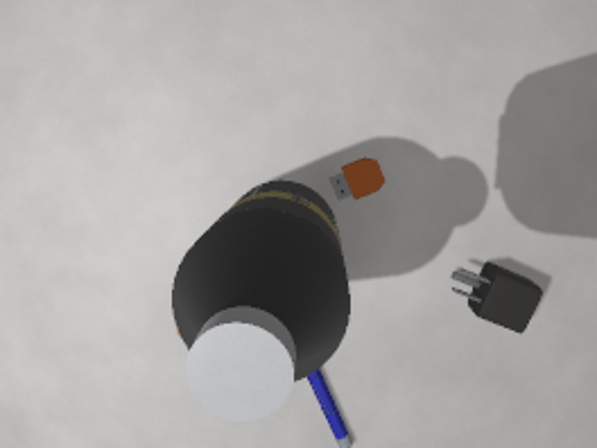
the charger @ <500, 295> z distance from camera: 300 mm.
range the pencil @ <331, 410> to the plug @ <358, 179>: 149 mm.
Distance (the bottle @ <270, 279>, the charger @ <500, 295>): 183 mm.
